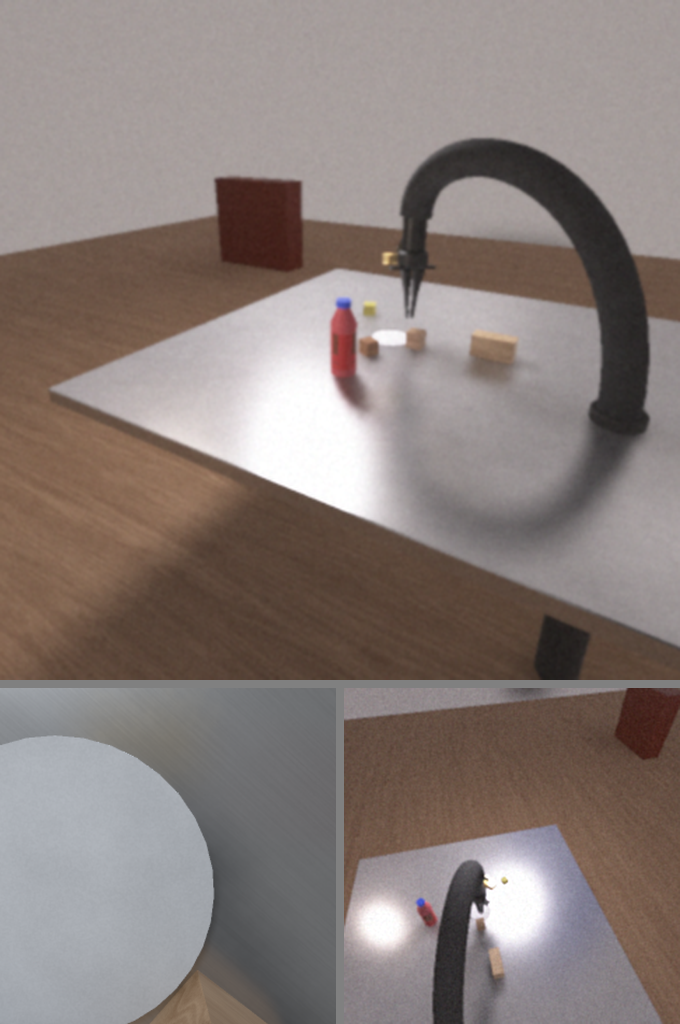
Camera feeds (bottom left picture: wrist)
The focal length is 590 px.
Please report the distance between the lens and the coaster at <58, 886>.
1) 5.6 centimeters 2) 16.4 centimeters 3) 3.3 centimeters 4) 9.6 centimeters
2)
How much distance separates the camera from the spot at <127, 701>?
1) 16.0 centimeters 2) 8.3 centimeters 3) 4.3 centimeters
1)
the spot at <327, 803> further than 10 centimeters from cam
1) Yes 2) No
1)
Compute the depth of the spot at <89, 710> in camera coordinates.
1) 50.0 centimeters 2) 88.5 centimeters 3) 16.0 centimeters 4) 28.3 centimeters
3)
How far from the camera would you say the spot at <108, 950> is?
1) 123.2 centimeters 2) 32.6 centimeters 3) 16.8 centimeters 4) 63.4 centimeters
3)
